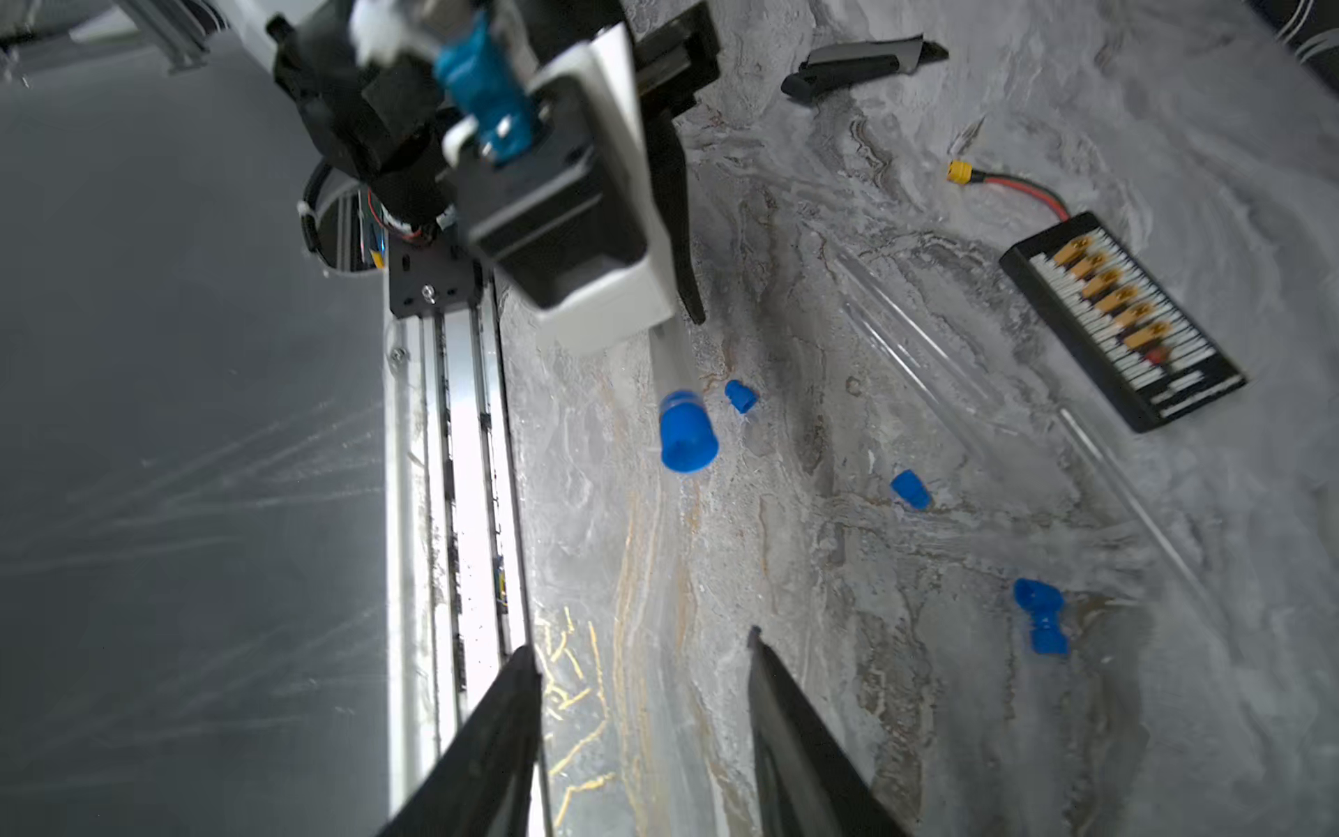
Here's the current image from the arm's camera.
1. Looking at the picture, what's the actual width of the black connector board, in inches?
I'd estimate 2.9 in.
